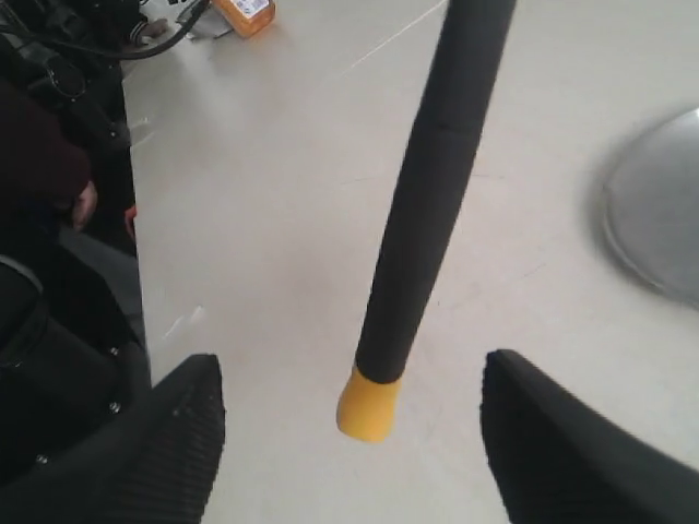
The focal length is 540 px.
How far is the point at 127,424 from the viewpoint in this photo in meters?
0.09

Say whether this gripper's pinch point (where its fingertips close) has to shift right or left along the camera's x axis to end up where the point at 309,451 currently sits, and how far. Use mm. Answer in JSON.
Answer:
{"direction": "left", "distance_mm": 27}

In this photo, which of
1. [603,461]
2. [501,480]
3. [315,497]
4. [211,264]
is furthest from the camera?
[211,264]

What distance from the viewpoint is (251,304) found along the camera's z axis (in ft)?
1.66

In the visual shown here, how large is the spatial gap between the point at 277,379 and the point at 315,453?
7.8cm

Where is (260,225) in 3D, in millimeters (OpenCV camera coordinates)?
(-97, -17, 597)

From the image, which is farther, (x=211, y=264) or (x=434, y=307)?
(x=211, y=264)

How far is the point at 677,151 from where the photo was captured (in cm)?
39.1

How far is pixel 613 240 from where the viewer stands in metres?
0.36

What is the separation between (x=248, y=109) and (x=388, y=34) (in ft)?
0.79

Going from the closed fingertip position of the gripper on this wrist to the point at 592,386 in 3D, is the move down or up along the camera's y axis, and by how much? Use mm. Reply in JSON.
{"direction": "down", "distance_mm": 50}

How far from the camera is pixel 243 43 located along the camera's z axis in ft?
3.60

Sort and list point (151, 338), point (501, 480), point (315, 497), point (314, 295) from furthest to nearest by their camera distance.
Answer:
point (151, 338), point (314, 295), point (315, 497), point (501, 480)

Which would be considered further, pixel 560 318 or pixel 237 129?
pixel 237 129

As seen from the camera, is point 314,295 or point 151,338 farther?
point 151,338

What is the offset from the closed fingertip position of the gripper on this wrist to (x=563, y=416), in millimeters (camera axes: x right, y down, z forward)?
(33, -5, -32)

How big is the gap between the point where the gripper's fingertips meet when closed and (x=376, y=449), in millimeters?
247

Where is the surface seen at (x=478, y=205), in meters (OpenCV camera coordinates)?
(0.112, -0.030, 0.459)

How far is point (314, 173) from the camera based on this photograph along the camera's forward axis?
0.62m

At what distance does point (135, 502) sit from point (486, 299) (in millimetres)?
336

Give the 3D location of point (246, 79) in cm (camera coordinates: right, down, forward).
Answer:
(-17.8, -28.4, 94.9)

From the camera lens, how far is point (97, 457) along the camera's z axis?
0.251 feet

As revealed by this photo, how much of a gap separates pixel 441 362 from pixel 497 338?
0.04 meters

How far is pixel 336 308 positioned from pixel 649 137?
0.27 meters

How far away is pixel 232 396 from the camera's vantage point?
0.43 m

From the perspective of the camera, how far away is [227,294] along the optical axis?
534 millimetres

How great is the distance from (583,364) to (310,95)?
22.42 inches
